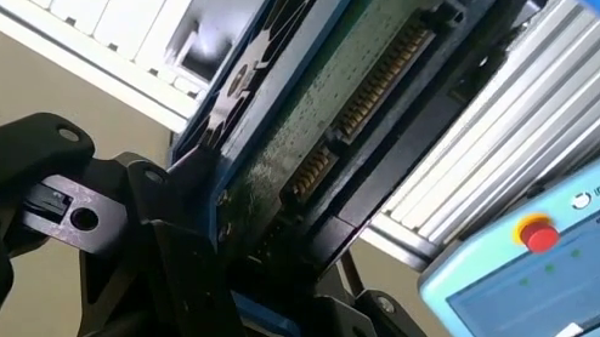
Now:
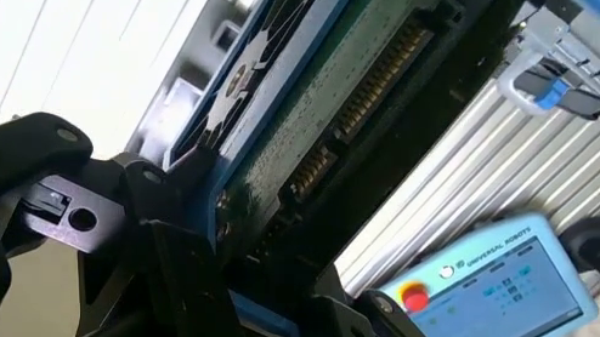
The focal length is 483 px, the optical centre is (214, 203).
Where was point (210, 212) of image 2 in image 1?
moved
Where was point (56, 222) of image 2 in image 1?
moved
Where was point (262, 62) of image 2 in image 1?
moved
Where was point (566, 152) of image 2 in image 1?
out of view
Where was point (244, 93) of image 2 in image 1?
moved
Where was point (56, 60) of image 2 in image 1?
out of view
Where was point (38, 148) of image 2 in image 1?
on the gripper
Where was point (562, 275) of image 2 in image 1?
out of view
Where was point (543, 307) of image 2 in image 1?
out of view
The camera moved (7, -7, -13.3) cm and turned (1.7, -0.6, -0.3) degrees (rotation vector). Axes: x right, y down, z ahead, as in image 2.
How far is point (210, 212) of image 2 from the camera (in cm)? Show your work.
Match in image 1: it moved, so can't triangulate
Depth ~ 12.7 cm
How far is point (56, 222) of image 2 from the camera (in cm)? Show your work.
Match in image 1: it moved, so can't triangulate
Depth ~ 10.8 cm
